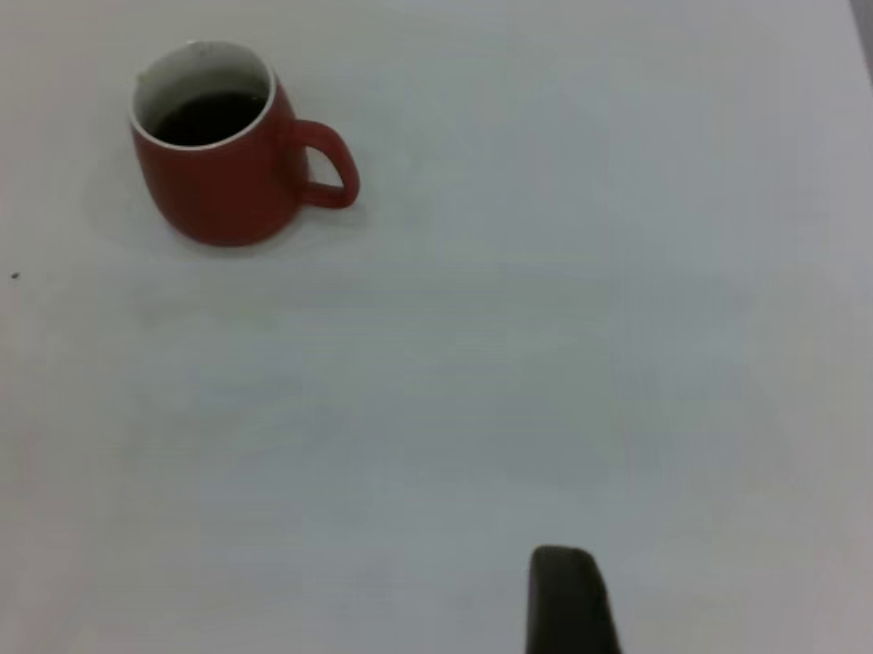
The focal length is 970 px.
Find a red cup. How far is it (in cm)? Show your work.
Position in the image: (232, 191)
Opposite edges: (197, 41), (274, 233)
Size in the image = √((274 − 197)² + (233 − 41)²) = 207 px
Actual size ≈ 11.4 cm
Depth = focal length × actual size ÷ size in the image = 970 × 11.4 ÷ 207 = 53.4 cm
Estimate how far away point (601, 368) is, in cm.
53.1
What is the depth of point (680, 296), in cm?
55.1
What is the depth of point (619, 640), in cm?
46.1
